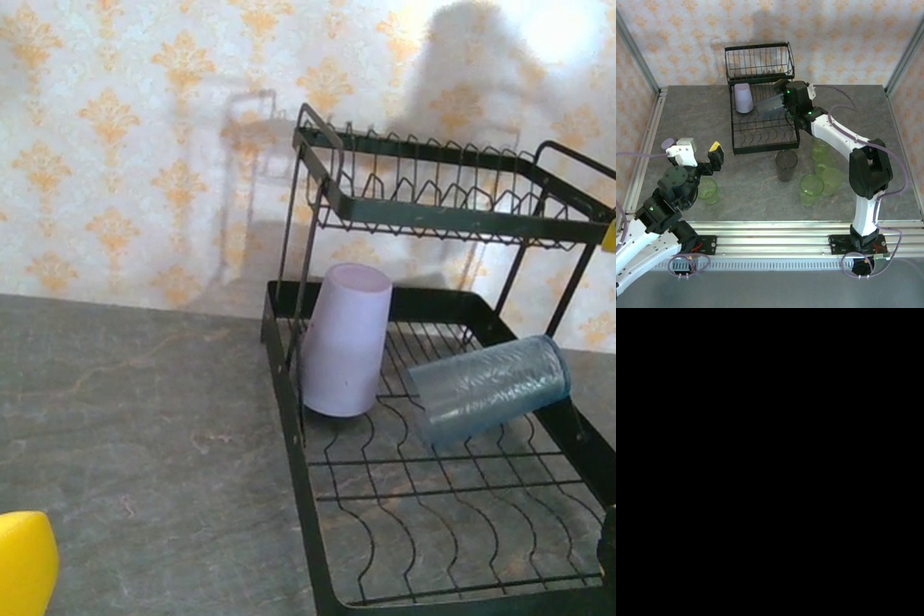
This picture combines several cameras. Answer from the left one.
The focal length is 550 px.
The distance from the fingertips to the blue cup @ [490, 389] is 0.433 m.
Measured from the fingertips, the lavender cup @ [345, 339] is 0.388 m away.
